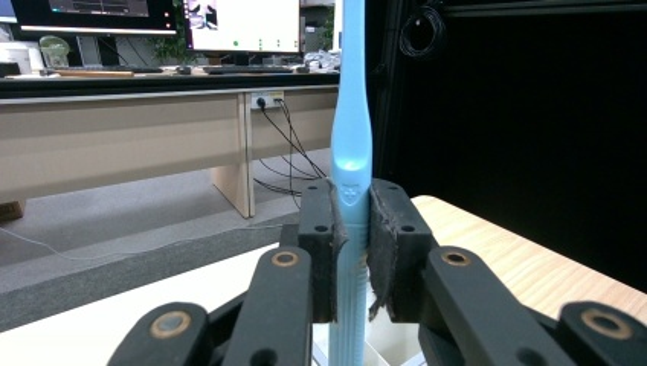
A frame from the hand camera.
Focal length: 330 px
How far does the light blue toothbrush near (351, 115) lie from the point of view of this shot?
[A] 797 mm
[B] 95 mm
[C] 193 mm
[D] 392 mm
B
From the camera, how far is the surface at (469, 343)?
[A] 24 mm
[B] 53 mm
B
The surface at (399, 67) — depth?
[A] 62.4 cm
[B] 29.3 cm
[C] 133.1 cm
C
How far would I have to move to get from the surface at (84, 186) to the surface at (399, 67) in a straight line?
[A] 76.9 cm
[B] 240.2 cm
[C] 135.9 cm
C
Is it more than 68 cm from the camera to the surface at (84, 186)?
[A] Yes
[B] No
A
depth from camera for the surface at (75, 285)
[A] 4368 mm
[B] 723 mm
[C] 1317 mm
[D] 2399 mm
C
